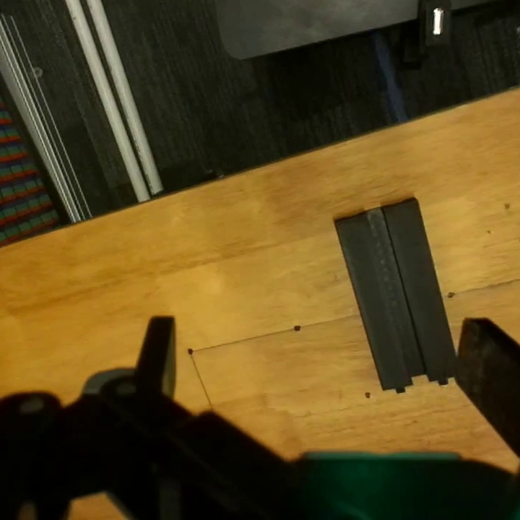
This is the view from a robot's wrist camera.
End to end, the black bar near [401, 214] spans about 15.6 centimetres.
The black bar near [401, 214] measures 2.6 centimetres across.
